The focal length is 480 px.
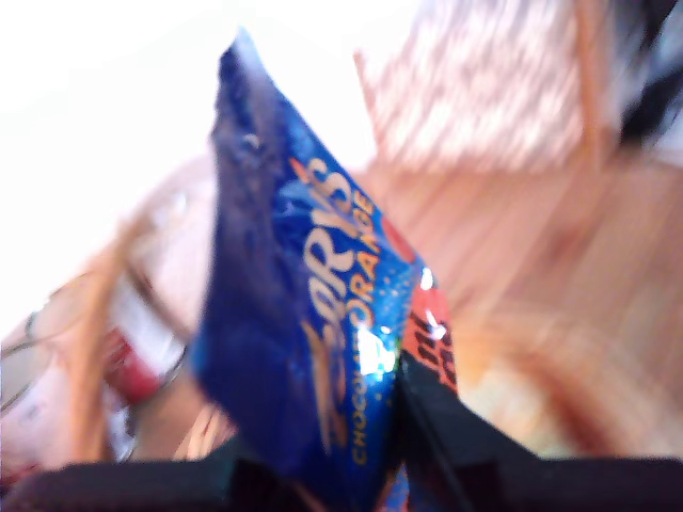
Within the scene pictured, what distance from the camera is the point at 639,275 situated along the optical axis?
1.257ft

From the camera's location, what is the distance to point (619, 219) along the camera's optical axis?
17.57 inches

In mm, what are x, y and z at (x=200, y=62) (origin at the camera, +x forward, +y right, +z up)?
(578, -177, 238)

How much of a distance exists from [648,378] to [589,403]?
0.135 feet

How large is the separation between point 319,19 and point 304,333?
0.70 m

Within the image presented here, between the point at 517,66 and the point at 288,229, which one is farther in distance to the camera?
the point at 517,66

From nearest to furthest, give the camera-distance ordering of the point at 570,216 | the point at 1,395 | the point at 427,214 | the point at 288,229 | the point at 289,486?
the point at 289,486, the point at 288,229, the point at 1,395, the point at 570,216, the point at 427,214

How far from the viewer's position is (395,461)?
0.10 m

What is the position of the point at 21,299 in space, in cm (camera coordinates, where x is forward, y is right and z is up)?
(46.7, -31.5, -3.6)

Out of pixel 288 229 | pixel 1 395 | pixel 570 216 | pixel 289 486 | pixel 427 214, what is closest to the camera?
pixel 289 486

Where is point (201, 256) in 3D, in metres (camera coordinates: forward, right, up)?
(0.506, -0.155, 0.006)

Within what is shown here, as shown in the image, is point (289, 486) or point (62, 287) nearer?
point (289, 486)

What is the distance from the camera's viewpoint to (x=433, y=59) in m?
0.60

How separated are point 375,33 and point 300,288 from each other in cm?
62.0

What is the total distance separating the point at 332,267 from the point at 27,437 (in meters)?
0.38

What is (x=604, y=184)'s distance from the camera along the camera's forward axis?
19.54 inches

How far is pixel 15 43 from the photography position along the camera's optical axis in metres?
0.45

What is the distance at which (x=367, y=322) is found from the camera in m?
0.11

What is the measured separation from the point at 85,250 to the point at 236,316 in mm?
504

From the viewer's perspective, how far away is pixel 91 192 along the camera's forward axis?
50.6cm

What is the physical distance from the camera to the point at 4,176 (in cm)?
45.0

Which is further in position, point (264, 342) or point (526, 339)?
point (526, 339)

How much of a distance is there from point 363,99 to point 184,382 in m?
0.45
